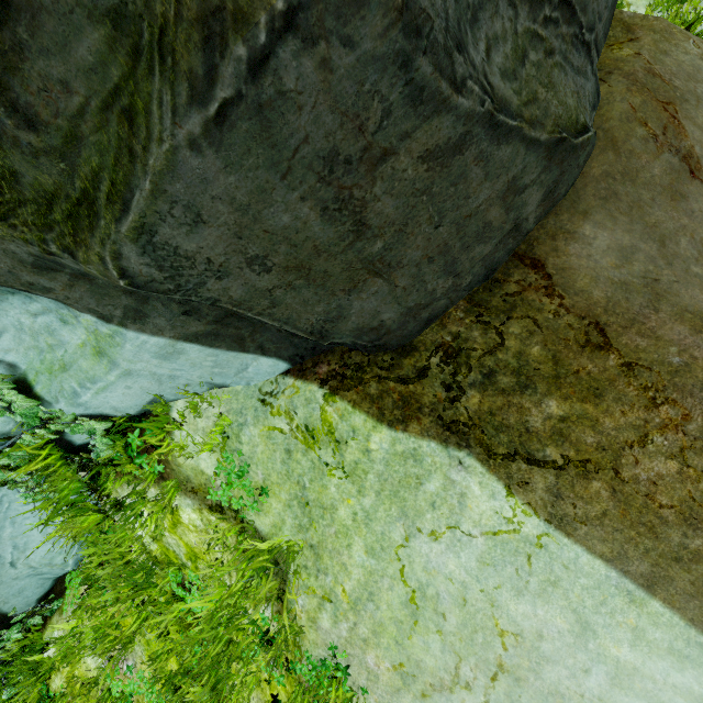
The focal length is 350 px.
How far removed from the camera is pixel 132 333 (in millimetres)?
2529

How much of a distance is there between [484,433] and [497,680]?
5.91ft

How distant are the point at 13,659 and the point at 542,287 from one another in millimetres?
7749

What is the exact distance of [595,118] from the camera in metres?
2.97

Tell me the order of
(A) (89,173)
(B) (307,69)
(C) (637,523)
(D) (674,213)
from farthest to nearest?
(D) (674,213) > (C) (637,523) > (A) (89,173) > (B) (307,69)

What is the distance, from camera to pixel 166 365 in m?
2.88

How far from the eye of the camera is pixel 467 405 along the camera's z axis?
109 inches

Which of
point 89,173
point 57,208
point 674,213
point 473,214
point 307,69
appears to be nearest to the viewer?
point 307,69

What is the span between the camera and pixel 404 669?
2814mm

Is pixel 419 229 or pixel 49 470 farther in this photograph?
pixel 49 470

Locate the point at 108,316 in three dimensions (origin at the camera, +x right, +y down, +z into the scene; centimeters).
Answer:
(-167, -24, 241)

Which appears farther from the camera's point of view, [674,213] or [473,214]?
[674,213]

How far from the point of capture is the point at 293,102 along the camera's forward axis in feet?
4.33

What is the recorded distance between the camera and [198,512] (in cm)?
344

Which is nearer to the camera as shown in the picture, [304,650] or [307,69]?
[307,69]

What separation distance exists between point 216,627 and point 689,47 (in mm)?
6886

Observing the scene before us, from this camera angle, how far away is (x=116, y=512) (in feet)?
11.3

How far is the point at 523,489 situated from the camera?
2656mm

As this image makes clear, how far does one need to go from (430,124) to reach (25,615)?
7.22 m

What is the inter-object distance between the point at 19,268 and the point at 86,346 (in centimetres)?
96

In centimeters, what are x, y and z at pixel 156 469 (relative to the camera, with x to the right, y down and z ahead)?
(-184, 111, 332)

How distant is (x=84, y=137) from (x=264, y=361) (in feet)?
6.34

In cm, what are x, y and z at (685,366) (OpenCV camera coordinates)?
(253, 11, 266)
